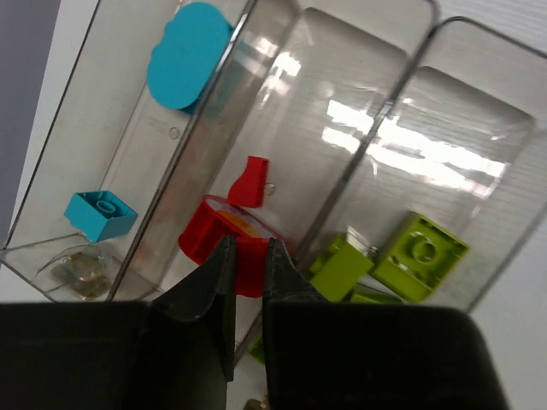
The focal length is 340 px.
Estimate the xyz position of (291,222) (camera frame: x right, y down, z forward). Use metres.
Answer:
(0.016, 0.009, 0.223)

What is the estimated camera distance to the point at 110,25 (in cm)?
22.4

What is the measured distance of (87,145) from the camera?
0.223 metres

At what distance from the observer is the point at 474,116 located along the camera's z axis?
0.628 feet

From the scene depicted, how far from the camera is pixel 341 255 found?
18.5 cm

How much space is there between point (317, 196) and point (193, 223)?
8.0cm

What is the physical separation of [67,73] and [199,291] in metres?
0.253

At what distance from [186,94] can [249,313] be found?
14.2 cm

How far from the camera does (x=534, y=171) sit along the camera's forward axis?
188 millimetres

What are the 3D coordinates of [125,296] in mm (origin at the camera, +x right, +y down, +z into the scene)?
(-91, 57, 215)

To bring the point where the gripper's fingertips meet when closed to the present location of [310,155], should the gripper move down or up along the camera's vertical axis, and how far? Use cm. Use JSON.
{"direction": "up", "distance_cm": 5.1}

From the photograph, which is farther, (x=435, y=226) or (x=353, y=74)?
(x=353, y=74)

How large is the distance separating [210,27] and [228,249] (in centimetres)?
13.5

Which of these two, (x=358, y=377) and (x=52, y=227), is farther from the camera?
(x=52, y=227)

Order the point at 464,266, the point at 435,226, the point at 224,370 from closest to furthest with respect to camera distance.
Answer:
the point at 224,370 → the point at 435,226 → the point at 464,266

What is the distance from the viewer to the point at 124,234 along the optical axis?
25.1 cm

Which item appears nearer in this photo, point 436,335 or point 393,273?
point 436,335

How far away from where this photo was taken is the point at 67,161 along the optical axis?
0.217 meters

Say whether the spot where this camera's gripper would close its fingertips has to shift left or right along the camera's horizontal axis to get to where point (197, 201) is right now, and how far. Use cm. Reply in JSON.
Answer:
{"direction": "left", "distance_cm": 4.2}

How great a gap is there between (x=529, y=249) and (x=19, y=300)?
38.8cm

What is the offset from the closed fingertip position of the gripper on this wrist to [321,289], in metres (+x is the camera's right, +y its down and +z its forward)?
(0.036, 0.029, 0.040)

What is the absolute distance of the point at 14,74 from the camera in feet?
0.888

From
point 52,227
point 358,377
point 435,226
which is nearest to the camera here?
point 358,377

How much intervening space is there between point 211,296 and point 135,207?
7.49 inches

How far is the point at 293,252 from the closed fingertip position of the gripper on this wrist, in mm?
72

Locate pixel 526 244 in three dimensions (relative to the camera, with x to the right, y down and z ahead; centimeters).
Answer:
(15.1, 2.1, 19.3)

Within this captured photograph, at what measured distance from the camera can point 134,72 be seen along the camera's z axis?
0.232 meters
